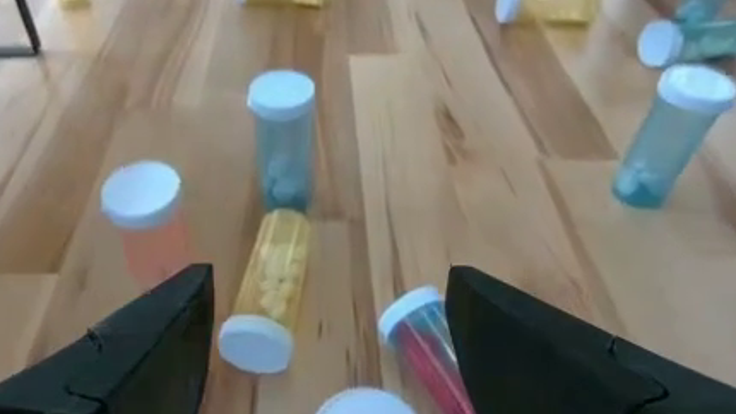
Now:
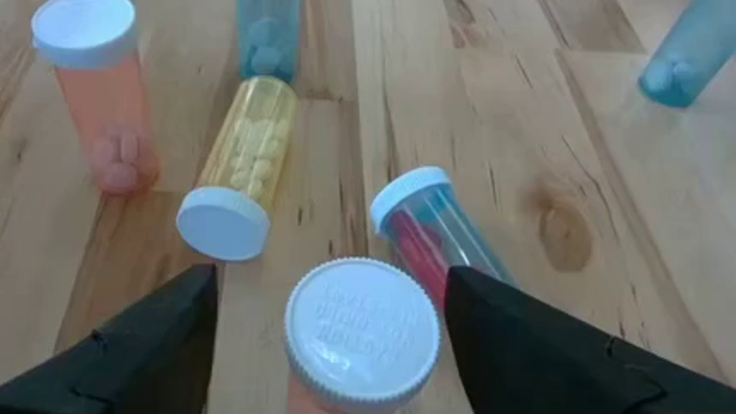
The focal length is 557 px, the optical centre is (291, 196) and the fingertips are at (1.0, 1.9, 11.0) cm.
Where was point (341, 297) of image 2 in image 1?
out of view
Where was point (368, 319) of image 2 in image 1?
out of view
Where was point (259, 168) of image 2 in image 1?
[283, 289]
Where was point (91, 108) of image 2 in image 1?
[146, 254]
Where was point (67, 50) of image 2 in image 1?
[129, 216]
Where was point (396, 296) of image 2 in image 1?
out of view
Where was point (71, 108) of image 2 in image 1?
[129, 254]
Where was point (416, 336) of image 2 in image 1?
out of view
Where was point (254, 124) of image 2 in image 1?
[277, 248]
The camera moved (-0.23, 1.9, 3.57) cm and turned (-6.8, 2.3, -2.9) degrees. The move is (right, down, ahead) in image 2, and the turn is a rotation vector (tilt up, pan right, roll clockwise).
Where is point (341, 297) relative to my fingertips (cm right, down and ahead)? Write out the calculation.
Same point in image 1: out of view, so can't triangulate
Estimated depth ≈ 9.5 cm
Right of the camera = (x − centre x) × depth / focal length = (341 − 291) × 9.5 / 557 = 0.9 cm
Down from the camera = (y − centre y) × depth / focal length = (297 − 196) × 9.5 / 557 = 1.7 cm
Offset = (right, down, depth) − fingertips = (0.9, 1.7, 9.5) − (1.0, 1.9, 11.0) = (-0.1, -0.2, -1.5) cm
Between the fingers? yes
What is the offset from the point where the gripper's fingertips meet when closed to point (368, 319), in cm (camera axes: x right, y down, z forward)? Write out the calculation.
Same point in image 1: out of view, so can't triangulate
Estimated depth ≈ 9.2 cm
Right of the camera = (x − centre x) × depth / focal length = (368 − 291) × 9.2 / 557 = 1.3 cm
Down from the camera = (y − centre y) × depth / focal length = (319 − 196) × 9.2 / 557 = 2.0 cm
Offset = (right, down, depth) − fingertips = (1.3, 2.0, 9.2) − (1.0, 1.9, 11.0) = (0.3, 0.1, -1.8) cm
Between the fingers? yes
